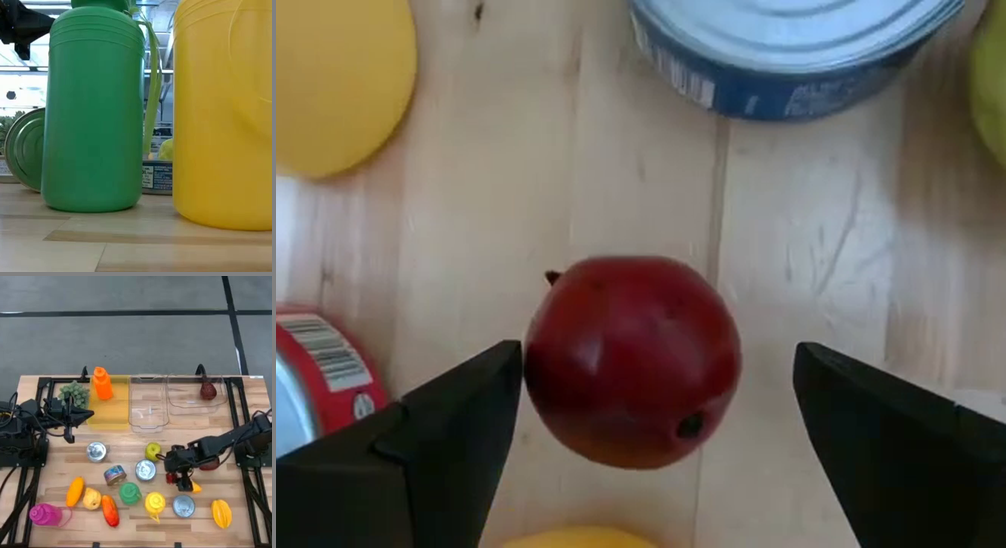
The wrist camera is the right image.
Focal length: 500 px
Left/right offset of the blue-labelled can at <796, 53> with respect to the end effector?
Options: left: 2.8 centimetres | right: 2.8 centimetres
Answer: right: 2.8 centimetres
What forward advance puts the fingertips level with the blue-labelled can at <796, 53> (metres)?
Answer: 0.019 metres
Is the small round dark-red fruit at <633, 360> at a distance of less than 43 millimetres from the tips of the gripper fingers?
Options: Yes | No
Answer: Yes
